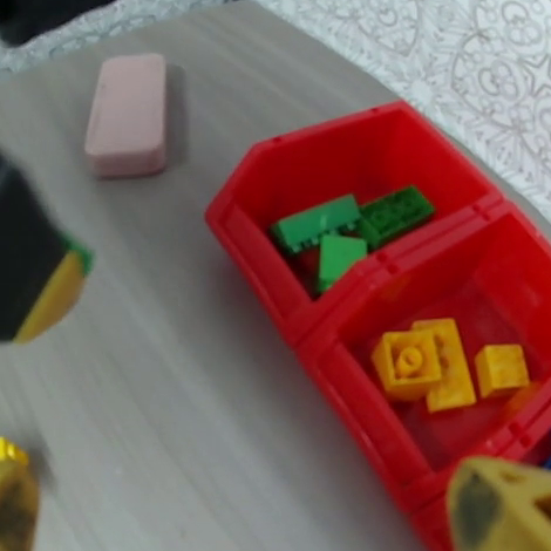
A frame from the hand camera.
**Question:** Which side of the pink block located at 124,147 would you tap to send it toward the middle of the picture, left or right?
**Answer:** Left.

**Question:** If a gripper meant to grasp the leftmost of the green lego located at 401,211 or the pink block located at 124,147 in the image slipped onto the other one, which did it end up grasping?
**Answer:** The green lego.

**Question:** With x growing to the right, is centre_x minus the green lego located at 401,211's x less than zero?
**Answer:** Yes.

